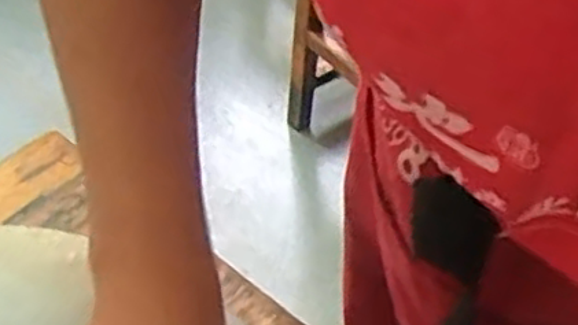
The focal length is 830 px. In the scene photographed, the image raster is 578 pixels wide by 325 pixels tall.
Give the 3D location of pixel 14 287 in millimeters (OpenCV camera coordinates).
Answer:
(-163, 74, 473)

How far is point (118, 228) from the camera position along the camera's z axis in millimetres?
305

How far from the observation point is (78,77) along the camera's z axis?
1.021ft

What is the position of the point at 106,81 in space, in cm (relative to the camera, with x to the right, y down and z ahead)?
(-6.8, -3.1, 30.8)

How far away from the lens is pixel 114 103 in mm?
309

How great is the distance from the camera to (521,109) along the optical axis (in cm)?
18.5

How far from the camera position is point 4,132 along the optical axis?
1.80 m

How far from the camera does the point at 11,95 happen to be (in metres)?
1.84

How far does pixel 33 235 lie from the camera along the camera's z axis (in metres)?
0.50

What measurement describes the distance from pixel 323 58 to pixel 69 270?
1147 millimetres

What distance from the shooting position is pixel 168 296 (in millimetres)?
297

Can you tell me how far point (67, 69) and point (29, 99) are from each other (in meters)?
1.62

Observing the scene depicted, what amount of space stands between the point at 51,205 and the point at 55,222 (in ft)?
0.05

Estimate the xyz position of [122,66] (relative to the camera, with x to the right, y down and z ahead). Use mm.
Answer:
(-62, -36, 308)

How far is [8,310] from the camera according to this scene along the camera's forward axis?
46.2 cm
